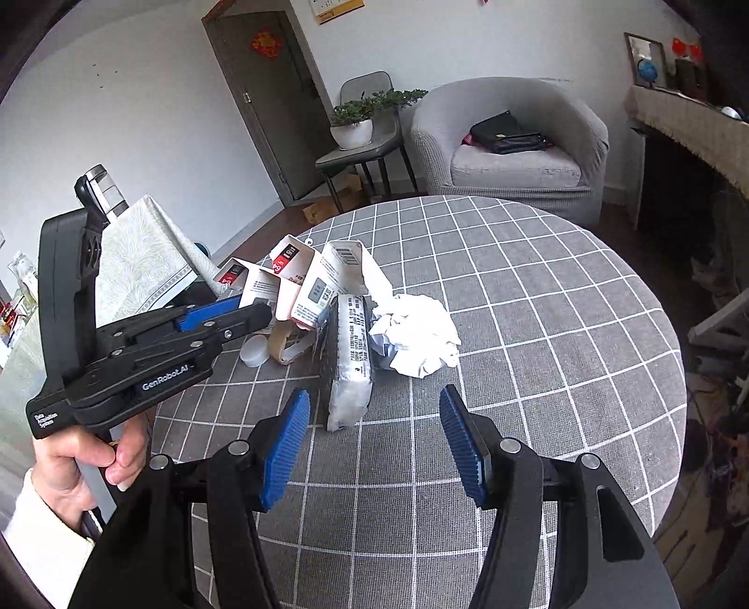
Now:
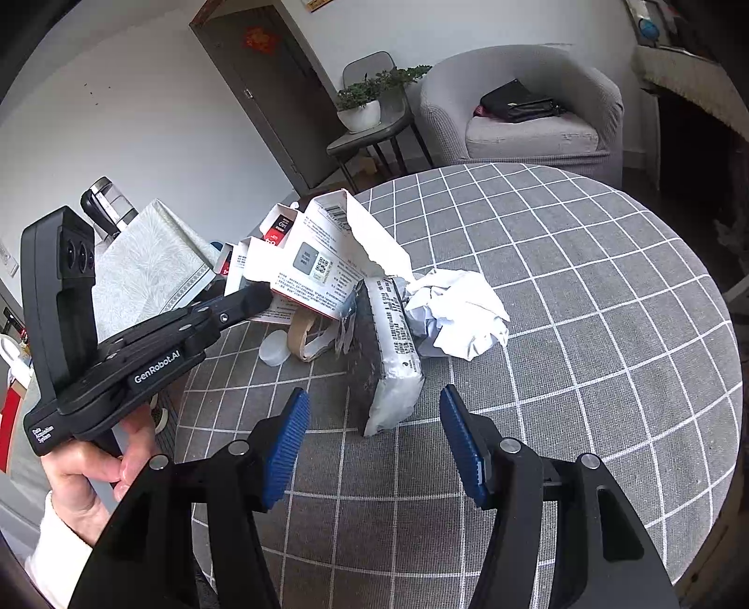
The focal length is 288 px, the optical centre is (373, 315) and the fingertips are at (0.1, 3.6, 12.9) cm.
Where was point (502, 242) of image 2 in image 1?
[467, 271]
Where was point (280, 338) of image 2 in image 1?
[260, 342]
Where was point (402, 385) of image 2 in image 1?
[353, 387]
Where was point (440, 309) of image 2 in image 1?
[396, 337]
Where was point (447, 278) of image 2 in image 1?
[408, 305]
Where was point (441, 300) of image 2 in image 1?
[397, 328]
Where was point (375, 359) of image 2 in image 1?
[333, 364]
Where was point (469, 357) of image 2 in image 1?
[420, 375]
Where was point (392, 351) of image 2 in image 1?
[348, 358]
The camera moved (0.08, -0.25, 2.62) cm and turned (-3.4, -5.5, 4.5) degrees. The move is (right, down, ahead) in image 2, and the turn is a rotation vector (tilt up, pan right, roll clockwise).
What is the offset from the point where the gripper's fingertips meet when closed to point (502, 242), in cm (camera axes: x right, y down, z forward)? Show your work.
Match in image 1: (467, 271)
Lens distortion: small
Without the rotation = (467, 271) rotated by (3.4, 5.5, -4.5) degrees = (495, 243)
Disparity in x = 495 - 502 = -7 px, too small to triangulate
Depth by eye ≈ 20.2 cm
Right of the camera ≈ 9.9 cm
Down from the camera ≈ -5.7 cm
From the fingertips = (right, down, depth) - fingertips = (9.9, -5.7, 20.2) - (0.1, 3.6, 12.9) = (9.8, -9.3, 7.3) cm
If I closed now, would that point be between the fingertips? no
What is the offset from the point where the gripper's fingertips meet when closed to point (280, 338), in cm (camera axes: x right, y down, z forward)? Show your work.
Match in image 1: (260, 342)
Lens distortion: too large to triangulate
Depth by eye ≈ 22.6 cm
Right of the camera ≈ -7.6 cm
Down from the camera ≈ 1.8 cm
From the fingertips = (right, down, depth) - fingertips = (-7.6, 1.8, 22.6) - (0.1, 3.6, 12.9) = (-7.7, -1.8, 9.7) cm
If I closed now, would that point be between the fingertips? no
